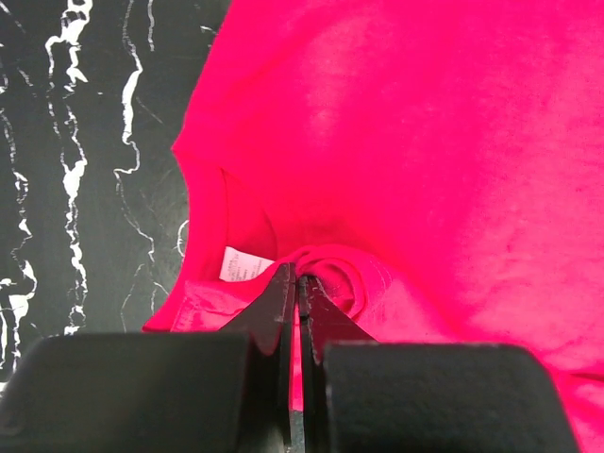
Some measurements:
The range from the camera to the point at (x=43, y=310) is 27.6 cm.
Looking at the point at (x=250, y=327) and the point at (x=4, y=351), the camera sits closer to the point at (x=250, y=327).
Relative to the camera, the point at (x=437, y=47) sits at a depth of 23.4 cm.
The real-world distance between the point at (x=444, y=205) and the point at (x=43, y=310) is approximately 30.6 cm.
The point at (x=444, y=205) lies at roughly 25.5 cm from the camera.
